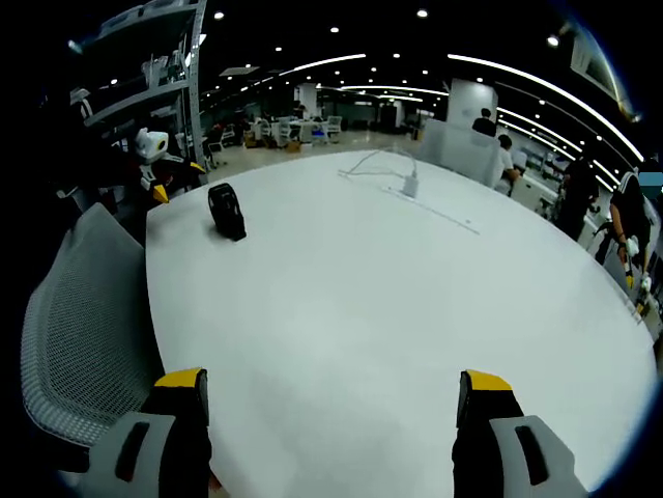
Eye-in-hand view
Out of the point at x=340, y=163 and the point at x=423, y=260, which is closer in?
The point at x=423, y=260 is nearer.
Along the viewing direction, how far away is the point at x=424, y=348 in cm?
About 20.9 centimetres.
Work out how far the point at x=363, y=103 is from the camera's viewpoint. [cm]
It's roughly 449.5 centimetres from the lens.
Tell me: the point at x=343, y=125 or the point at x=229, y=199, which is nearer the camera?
Closer: the point at x=229, y=199
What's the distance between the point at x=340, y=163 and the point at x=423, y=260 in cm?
Roughly 59.7 centimetres in a straight line.
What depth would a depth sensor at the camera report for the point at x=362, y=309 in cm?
Roughly 24.9 centimetres.
